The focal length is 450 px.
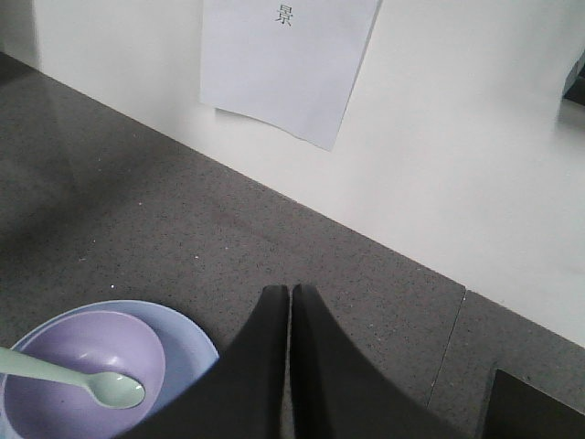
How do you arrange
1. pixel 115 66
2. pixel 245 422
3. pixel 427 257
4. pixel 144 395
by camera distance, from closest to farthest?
pixel 245 422 → pixel 144 395 → pixel 427 257 → pixel 115 66

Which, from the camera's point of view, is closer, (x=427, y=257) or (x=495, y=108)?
(x=495, y=108)

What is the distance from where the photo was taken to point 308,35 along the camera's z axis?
0.542m

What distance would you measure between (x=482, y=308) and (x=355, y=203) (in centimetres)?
21.8

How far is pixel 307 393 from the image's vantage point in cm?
7.8

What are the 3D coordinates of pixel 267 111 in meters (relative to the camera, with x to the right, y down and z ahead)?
(-0.040, -0.129, 0.630)

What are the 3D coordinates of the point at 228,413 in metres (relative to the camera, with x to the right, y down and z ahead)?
(-0.009, 0.029, 0.063)

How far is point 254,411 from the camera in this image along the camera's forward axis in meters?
0.064

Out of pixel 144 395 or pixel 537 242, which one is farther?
pixel 537 242

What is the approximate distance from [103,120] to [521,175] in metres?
0.645

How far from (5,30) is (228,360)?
38.58 inches

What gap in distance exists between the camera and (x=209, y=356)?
47.1 cm

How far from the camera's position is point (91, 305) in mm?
486

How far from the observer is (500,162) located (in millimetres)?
519

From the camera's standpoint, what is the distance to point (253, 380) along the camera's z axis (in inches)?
2.90

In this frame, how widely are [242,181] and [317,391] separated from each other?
657 millimetres

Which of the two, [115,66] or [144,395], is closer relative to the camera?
[144,395]

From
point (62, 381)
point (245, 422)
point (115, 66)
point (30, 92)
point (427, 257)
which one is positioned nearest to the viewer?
point (245, 422)

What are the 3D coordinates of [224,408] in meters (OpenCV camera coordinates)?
(-0.010, 0.029, 0.065)

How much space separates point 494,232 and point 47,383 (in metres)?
0.518

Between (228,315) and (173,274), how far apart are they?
9.0 centimetres

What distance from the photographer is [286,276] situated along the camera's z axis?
0.595 m

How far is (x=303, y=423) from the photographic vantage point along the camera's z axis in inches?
3.25
